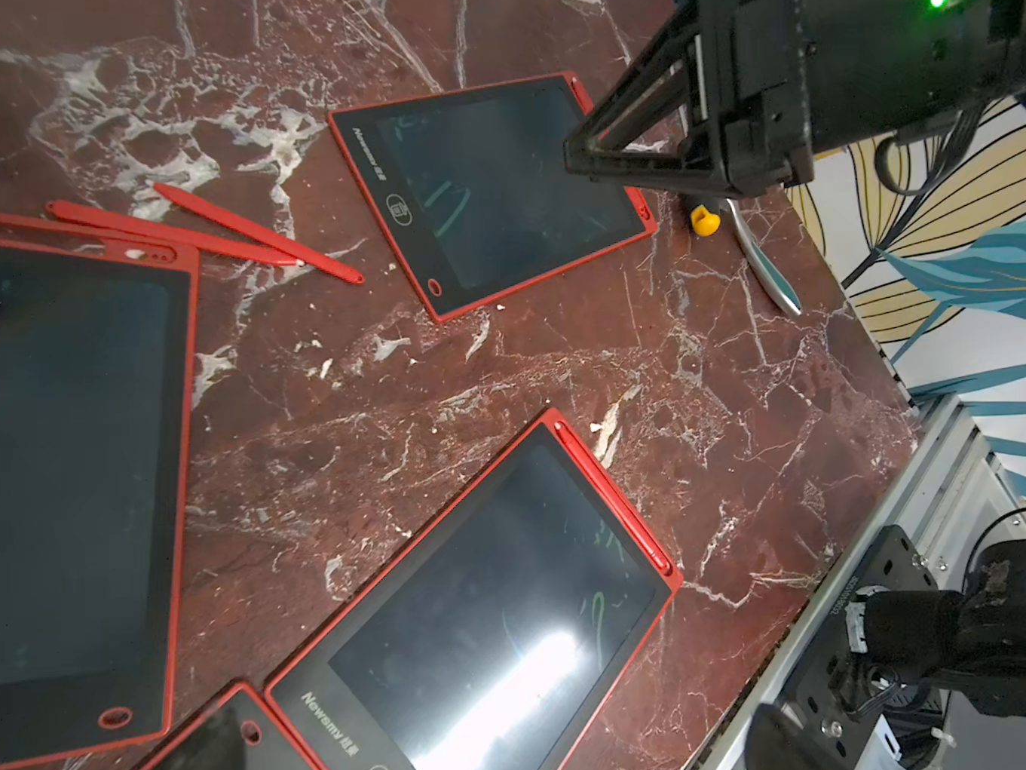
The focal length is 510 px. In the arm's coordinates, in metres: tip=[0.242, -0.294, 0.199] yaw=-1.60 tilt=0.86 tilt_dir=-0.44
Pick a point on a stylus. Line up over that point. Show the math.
Stylus: pixel (181, 198)
Spot straight below the gripper: (341, 654)
Error right in the image ~ -0.102 m
Error up in the image ~ 0.219 m
Image right, in the arm's axes = (cos(yaw), sin(yaw)) = (cos(-1.60), sin(-1.60)) = (-0.029, -1.000)
Image up, in the arm's axes = (-sin(yaw), cos(yaw)) = (1.000, -0.029)
Move = error right * image right + error up * image up = -0.102 * (-0.029, -1.000) + 0.219 * (1.000, -0.029) = (0.222, 0.096) m
Goal = tip + move = (0.242, -0.294) + (0.222, 0.096) = (0.464, -0.198) m
Length of the move = sqrt(0.222**2 + 0.096**2) = 0.242 m
Lined up before the move (within 0.02 m)? 0.242 >= 0.02, so no
